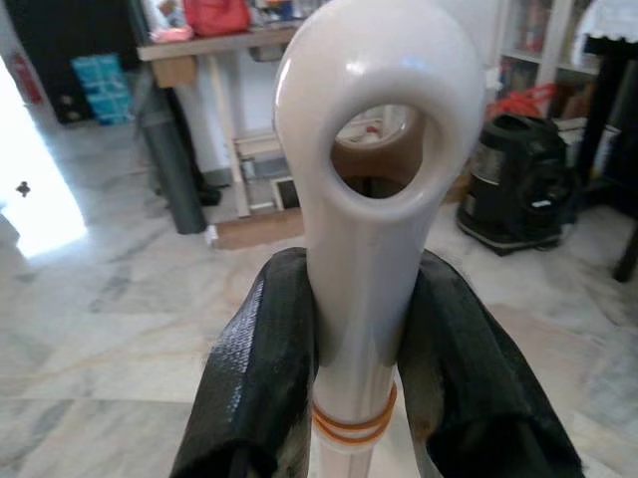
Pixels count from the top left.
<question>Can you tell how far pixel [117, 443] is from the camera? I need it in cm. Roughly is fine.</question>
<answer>93 centimetres</answer>
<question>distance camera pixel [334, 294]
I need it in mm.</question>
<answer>73 millimetres</answer>
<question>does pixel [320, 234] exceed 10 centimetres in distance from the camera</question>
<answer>no</answer>
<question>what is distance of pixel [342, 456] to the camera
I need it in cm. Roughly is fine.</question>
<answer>12 centimetres</answer>
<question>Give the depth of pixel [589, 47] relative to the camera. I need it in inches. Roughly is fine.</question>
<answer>47 inches</answer>
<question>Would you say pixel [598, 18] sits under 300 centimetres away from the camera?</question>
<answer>yes</answer>
